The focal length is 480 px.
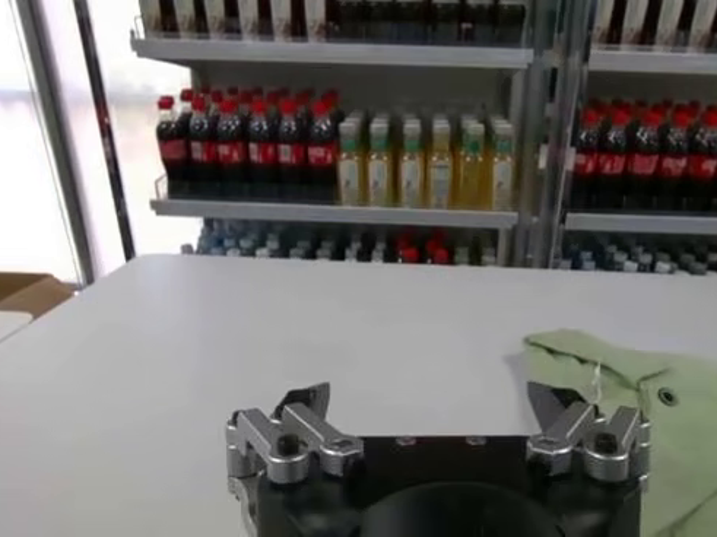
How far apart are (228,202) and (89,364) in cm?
78.7

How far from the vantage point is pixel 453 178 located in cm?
115.2

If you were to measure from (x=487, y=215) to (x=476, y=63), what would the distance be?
0.335m

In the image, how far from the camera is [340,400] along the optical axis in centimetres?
39.7

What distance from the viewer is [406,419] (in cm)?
37.2

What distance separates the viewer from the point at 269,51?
3.546ft

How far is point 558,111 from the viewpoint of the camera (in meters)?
0.939

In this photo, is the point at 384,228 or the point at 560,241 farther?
the point at 384,228

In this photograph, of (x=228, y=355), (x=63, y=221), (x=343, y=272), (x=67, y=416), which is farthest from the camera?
(x=63, y=221)

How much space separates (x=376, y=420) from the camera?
1.219 feet

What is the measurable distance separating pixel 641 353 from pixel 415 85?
1100mm

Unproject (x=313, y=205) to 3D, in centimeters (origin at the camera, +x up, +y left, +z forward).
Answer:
(15.2, 10.6, 117.8)

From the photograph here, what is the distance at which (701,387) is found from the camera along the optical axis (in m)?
0.346

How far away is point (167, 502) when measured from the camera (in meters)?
0.310

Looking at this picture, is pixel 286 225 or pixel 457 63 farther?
pixel 286 225

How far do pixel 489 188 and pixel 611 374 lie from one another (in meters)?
0.830

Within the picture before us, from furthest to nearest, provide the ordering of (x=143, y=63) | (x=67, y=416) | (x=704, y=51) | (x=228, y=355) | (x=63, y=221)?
(x=63, y=221), (x=143, y=63), (x=704, y=51), (x=228, y=355), (x=67, y=416)

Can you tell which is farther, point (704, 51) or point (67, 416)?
point (704, 51)

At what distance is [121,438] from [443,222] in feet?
2.962

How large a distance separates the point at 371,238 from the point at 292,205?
11.98 inches

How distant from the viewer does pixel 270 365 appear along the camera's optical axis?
443 mm

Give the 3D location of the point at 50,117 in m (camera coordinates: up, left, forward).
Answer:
(0.541, 1.100, 1.831)

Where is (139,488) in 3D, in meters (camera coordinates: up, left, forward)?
(-0.142, 0.141, 0.322)
